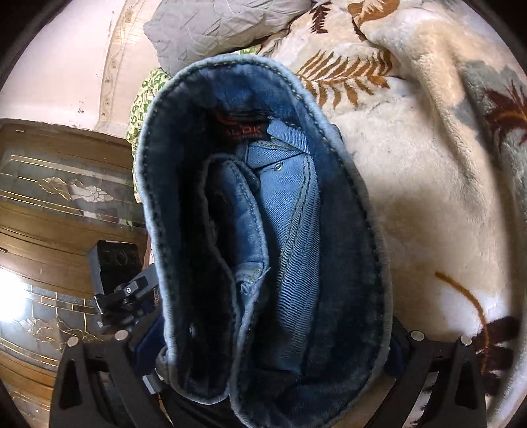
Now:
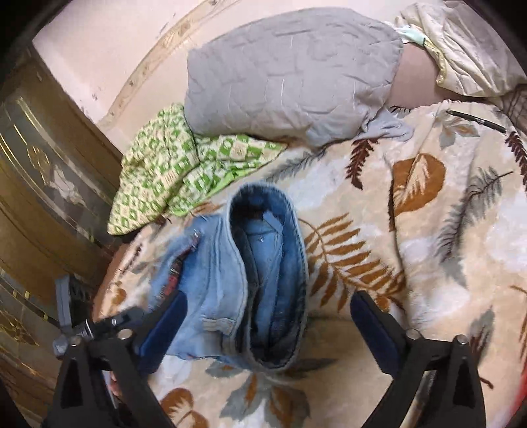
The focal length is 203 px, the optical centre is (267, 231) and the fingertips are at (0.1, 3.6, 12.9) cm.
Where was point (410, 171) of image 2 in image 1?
[362, 3]
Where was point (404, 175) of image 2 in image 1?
[359, 8]
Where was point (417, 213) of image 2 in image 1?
[380, 20]
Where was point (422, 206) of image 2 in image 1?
[384, 16]
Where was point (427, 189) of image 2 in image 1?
[385, 8]
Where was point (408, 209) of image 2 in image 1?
[369, 19]
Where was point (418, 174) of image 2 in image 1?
[371, 2]
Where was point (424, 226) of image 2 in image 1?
[390, 22]
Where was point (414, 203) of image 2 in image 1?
[374, 16]
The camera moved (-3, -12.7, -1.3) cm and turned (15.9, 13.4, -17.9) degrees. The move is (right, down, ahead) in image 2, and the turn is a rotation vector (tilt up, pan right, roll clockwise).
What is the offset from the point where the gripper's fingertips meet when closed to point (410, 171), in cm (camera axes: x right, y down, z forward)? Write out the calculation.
In image 1: (362, 3)
Lens distortion: too large to triangulate
Estimated depth ≈ 22.7 cm
Right of the camera ≈ 20.6 cm
Down from the camera ≈ -8.6 cm
From the fingertips = (right, down, depth) - fingertips = (20.6, -8.6, 22.7) - (0.1, 3.6, 12.9) = (20.5, -12.2, 9.8) cm
Would closing now pinch that exact spot? no
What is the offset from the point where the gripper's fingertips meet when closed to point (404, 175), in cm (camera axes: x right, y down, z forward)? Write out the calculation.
In image 1: (359, 8)
Lens distortion: too large to triangulate
Estimated depth ≈ 23.4 cm
Right of the camera ≈ 19.7 cm
Down from the camera ≈ -8.1 cm
From the fingertips = (right, down, depth) - fingertips = (19.7, -8.1, 23.4) - (0.1, 3.6, 12.9) = (19.6, -11.7, 10.5) cm
Would closing now pinch that exact spot? no
